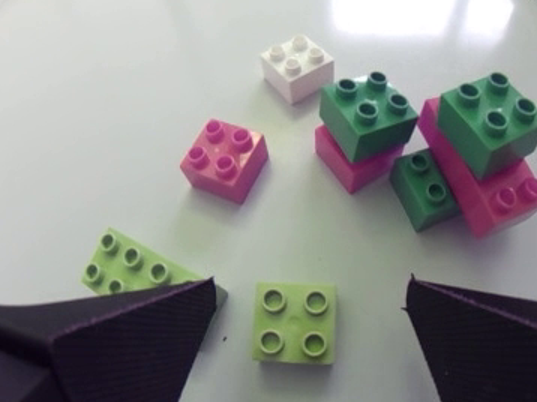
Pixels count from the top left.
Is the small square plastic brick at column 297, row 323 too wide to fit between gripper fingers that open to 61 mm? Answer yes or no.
No

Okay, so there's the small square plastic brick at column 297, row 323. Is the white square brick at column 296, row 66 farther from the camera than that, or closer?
Farther

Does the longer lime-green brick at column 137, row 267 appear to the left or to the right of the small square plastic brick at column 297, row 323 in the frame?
Left

